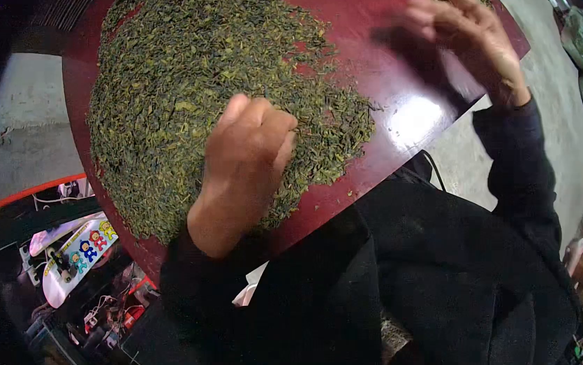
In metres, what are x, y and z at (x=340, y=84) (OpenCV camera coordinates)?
(0.054, -0.111, 0.221)

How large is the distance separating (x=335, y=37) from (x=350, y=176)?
0.170 metres

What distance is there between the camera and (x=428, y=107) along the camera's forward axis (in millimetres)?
210

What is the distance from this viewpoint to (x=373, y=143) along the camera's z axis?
0.755 ft

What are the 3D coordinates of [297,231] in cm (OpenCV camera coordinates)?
(0.7, 6.2, 26.8)

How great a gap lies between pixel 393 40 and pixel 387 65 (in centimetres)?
4.0

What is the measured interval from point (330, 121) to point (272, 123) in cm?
9.0

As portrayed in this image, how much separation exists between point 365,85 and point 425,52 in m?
0.101

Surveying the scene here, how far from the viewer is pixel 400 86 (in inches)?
8.33

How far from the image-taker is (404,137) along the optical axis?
0.222m

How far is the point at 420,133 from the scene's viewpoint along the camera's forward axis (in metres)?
0.218

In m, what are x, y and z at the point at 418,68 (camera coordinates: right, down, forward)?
(0.151, -0.142, 0.201)

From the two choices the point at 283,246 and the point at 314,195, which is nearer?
the point at 314,195

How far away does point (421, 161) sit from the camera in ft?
1.062

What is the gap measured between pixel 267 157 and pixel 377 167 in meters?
0.141

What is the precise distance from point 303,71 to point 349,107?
67 mm

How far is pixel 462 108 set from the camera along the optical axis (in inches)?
7.87

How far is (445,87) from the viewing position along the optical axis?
7.89 inches

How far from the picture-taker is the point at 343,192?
0.248 m
